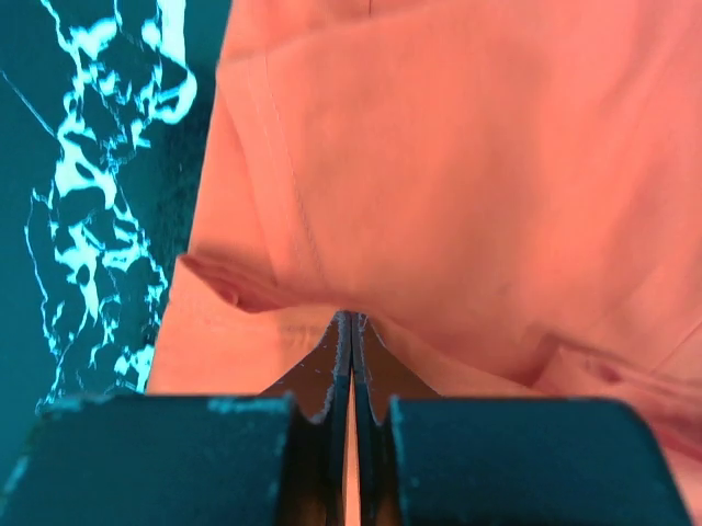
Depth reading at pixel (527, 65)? about 0.127 m
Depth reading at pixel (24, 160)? about 0.173 m
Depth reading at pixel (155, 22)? about 0.155 m
